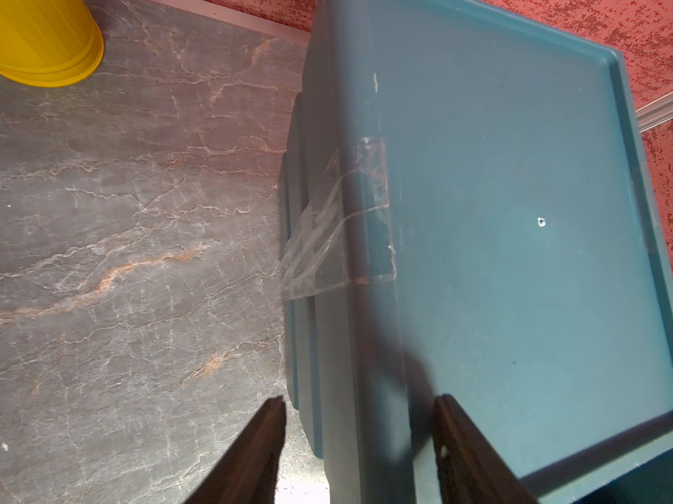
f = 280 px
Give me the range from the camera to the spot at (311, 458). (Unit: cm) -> 28.7 cm
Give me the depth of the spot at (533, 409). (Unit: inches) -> 4.2 in
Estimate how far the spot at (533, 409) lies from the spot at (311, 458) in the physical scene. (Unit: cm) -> 24.7 cm
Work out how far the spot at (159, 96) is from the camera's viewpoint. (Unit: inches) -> 11.8 in
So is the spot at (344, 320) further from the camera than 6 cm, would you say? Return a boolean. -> True
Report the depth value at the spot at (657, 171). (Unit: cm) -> 51.0 cm
